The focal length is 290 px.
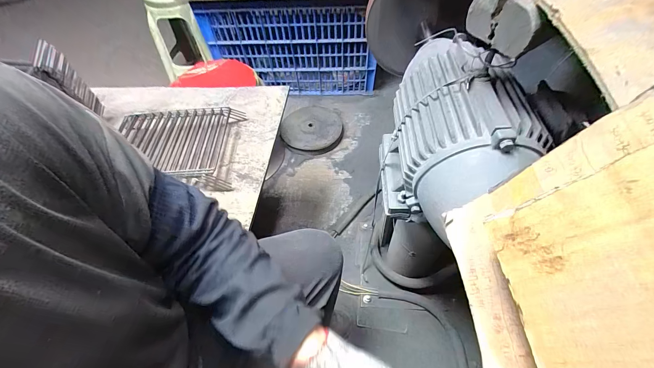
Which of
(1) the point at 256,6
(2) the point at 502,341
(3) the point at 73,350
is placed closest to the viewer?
(3) the point at 73,350

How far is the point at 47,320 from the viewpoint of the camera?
19.0 cm

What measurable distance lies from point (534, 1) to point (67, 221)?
469mm

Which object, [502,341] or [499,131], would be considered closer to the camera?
[502,341]

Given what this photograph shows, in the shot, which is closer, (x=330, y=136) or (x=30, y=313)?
(x=30, y=313)

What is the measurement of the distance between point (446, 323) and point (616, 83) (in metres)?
0.813

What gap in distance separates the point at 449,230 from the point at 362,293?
2.282 ft

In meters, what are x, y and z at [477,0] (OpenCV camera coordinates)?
(0.182, -0.222, 0.350)

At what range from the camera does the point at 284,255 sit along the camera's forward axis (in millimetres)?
510

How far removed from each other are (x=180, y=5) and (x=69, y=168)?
137.3 centimetres

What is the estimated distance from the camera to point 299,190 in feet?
3.918

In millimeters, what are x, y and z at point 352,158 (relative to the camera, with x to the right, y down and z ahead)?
(111, -113, 1283)

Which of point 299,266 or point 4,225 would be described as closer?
point 4,225

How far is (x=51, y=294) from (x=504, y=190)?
356 mm

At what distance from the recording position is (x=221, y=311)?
1.151 feet

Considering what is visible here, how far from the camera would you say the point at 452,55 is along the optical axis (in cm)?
48.2

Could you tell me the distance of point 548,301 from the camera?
175mm

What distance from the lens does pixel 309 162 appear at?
128.3cm

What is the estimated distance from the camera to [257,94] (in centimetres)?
75.8

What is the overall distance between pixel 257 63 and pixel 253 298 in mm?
1410

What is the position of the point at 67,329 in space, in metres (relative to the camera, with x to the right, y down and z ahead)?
(-0.180, 0.100, 0.200)

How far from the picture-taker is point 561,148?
8.63 inches

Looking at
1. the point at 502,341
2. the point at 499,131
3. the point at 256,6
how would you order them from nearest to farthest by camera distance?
the point at 502,341, the point at 499,131, the point at 256,6
